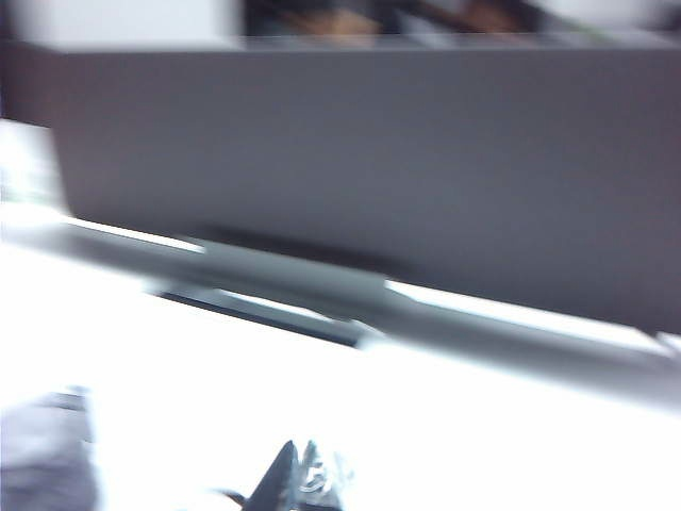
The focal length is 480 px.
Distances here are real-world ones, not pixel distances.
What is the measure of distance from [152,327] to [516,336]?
468 mm

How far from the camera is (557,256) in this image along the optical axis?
0.544 meters

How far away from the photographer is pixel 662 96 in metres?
0.441

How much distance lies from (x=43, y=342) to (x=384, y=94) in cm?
52.4

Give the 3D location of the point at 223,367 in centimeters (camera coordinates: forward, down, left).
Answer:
(56.0, 13.1, 14.2)

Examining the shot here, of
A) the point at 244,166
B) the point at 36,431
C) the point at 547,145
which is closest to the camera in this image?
the point at 36,431

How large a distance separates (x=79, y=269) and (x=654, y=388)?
825 mm

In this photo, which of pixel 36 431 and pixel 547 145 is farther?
pixel 547 145

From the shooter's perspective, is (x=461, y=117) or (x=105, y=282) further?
(x=105, y=282)

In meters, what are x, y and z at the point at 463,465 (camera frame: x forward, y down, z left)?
(0.431, 0.188, -0.104)

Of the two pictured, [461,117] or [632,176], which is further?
[461,117]

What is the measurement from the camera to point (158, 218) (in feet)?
2.759

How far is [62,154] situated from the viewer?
2.949 ft

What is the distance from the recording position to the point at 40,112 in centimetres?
88.4

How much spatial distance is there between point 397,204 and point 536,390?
0.874 feet

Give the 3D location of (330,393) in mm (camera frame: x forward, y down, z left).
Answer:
(519, 149, 17)

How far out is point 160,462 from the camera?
0.441m

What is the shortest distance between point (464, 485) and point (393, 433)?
0.081 meters

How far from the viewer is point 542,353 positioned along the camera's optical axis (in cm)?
57.2

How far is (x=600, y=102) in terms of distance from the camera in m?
0.466

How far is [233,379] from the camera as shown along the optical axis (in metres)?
0.542

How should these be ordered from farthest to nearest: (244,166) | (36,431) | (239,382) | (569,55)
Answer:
(244,166), (239,382), (569,55), (36,431)

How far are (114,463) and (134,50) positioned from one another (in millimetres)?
574
